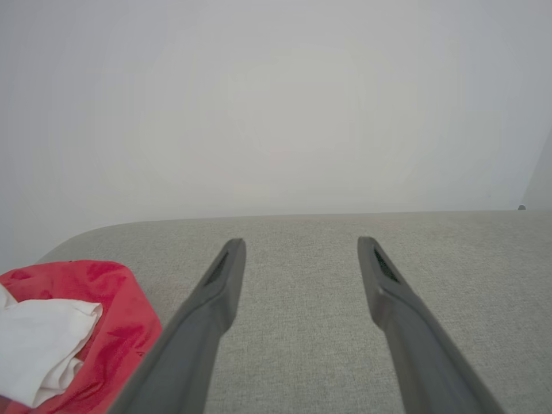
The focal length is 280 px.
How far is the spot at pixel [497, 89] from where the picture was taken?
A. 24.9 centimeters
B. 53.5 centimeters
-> B. 53.5 centimeters
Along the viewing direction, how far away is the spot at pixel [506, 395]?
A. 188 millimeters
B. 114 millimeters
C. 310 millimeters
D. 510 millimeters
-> A. 188 millimeters
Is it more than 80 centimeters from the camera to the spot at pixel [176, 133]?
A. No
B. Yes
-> A. No
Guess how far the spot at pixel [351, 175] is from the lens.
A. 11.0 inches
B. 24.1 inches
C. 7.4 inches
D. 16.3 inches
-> B. 24.1 inches
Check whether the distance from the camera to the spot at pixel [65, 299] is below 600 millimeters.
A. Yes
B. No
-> A. Yes
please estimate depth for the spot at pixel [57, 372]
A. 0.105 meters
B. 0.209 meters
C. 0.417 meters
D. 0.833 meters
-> B. 0.209 meters
